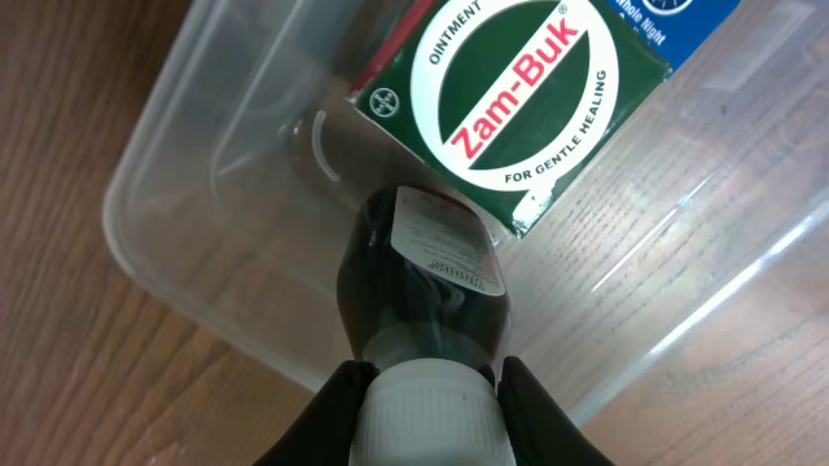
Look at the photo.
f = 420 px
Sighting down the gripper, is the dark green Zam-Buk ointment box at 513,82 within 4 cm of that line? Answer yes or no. No
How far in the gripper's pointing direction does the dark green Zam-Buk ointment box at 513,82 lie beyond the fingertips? Around 47 mm to go.
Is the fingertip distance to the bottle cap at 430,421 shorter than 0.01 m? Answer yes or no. No
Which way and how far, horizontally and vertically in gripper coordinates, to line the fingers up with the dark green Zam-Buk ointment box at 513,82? Move the gripper 26 mm to the right and 59 mm up.
